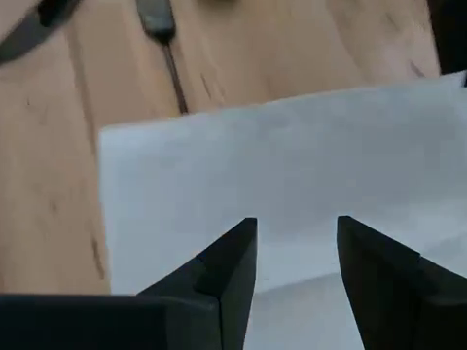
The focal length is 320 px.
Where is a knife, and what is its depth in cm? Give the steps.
Pixel: (49, 15)
Endpoints: (23, 18), (44, 40)
Apparent span = sqrt((44 - 23)**2 + (40 - 18)**2) = 30 px
True span ~ 2.2 cm
Depth = focal length * true span / apparent span = 320 * 2.2 / 30 = 23.5 cm
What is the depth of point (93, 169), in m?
0.202
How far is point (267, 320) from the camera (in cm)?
19.4
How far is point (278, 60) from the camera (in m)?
0.261
